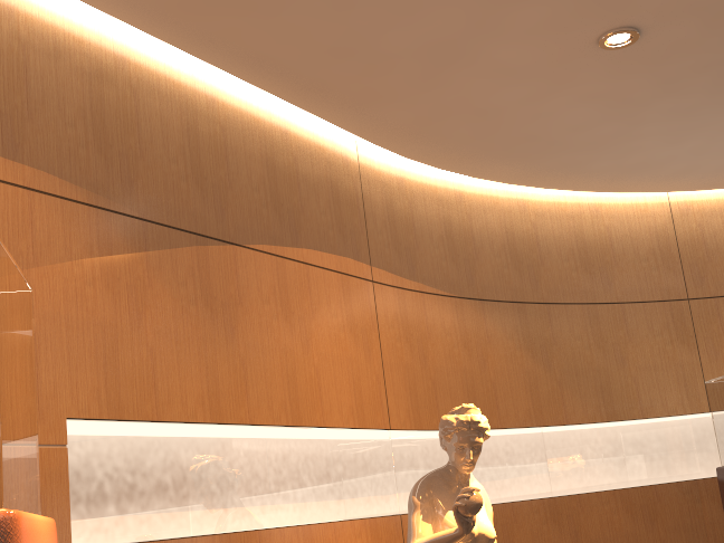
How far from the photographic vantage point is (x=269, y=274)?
4267 mm

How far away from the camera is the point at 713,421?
571 centimetres

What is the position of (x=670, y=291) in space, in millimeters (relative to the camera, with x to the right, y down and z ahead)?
(2020, 128, 6374)

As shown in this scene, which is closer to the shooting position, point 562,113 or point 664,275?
point 562,113

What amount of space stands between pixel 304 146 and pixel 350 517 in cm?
173

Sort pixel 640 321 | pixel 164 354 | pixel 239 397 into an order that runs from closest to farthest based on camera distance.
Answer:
pixel 164 354, pixel 239 397, pixel 640 321

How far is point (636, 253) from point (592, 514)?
1.74 meters

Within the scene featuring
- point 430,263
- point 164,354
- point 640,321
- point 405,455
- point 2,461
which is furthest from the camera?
point 640,321

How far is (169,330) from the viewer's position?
12.0 ft

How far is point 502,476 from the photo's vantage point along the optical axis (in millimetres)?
5404

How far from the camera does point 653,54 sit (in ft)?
14.5

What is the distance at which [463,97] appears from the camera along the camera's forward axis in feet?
15.3

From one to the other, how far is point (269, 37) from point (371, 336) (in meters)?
1.59

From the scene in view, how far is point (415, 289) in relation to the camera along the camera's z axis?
5280 millimetres

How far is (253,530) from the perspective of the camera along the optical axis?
380cm

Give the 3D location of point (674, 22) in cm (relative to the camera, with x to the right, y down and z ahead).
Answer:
(133, -106, 416)

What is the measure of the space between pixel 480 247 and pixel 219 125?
2.10m

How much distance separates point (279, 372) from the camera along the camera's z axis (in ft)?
13.7

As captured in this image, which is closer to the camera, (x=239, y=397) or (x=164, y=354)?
(x=164, y=354)

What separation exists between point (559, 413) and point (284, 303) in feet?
7.31

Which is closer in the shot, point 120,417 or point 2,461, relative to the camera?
point 2,461

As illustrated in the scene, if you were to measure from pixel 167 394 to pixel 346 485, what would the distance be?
1.14m

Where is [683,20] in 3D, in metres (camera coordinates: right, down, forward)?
(1.36, -1.06, 4.15)
